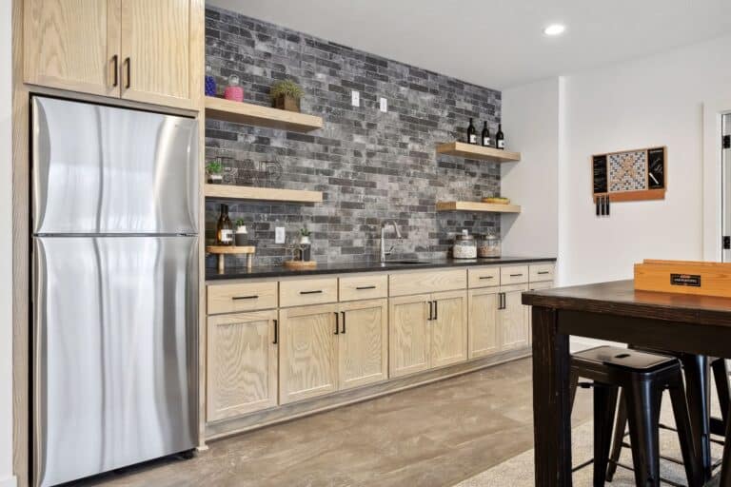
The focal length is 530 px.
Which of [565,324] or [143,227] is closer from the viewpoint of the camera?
[565,324]

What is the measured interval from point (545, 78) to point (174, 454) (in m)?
4.61

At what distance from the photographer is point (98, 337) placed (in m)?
2.37

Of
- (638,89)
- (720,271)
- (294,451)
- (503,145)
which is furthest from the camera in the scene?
(503,145)

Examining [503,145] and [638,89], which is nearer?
[638,89]

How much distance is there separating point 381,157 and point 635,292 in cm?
297

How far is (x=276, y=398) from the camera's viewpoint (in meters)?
3.08

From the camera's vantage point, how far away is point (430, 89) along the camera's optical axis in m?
4.92

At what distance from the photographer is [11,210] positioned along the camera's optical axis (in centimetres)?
219

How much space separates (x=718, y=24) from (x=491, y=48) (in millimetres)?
1623

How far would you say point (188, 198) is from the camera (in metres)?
2.66

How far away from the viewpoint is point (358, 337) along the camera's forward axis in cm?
348

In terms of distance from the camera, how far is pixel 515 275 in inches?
183

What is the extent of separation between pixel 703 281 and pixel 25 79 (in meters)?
2.67

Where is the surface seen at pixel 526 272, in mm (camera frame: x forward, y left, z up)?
(4777, -1462, -263)

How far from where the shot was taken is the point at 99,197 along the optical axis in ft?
7.77

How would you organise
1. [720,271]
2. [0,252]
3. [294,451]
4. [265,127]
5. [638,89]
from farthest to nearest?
[638,89]
[265,127]
[294,451]
[0,252]
[720,271]

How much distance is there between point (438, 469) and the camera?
2.52 metres

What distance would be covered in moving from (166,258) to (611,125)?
4102mm

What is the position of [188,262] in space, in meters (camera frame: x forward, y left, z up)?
(2.66, 0.89, -0.10)

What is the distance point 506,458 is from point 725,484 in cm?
143

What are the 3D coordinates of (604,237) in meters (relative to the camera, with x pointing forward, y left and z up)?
(4.88, -2.22, 0.06)

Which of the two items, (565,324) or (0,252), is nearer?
(565,324)
